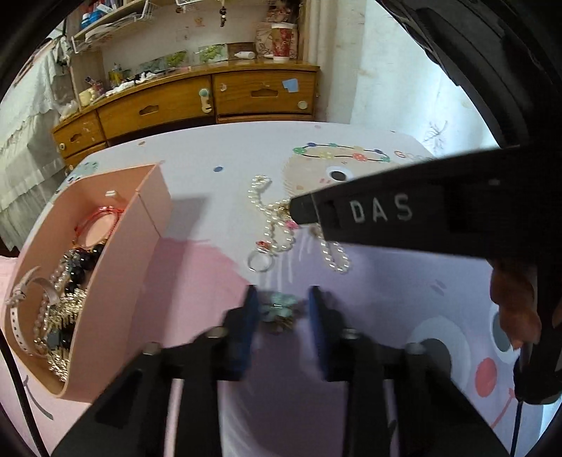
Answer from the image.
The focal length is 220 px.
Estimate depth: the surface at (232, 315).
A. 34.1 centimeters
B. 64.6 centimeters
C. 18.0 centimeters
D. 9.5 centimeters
D. 9.5 centimeters
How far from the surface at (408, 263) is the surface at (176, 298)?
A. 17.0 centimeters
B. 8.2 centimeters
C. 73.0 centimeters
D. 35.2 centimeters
A. 17.0 centimeters
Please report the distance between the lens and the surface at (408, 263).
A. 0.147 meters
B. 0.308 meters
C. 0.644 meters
A. 0.147 meters
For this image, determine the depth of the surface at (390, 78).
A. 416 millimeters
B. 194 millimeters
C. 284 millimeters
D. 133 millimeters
C. 284 millimeters
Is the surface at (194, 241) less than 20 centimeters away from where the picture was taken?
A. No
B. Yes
B. Yes
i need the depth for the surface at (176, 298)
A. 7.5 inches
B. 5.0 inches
B. 5.0 inches
